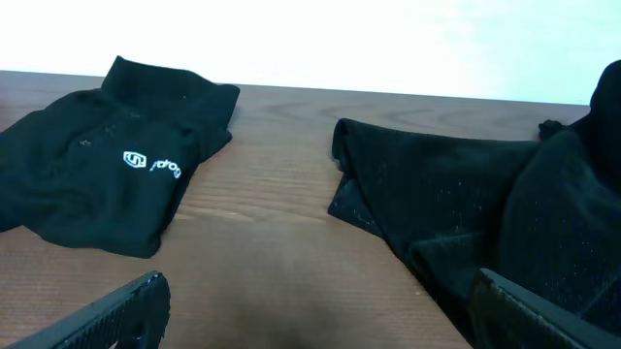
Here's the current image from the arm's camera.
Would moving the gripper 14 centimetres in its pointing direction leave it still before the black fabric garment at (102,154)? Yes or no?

yes

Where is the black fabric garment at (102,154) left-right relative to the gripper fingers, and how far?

21.9 centimetres to the left

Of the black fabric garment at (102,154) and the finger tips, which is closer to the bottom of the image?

the finger tips

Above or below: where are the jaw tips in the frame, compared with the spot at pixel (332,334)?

above

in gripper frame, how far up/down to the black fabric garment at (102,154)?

5.1 centimetres down

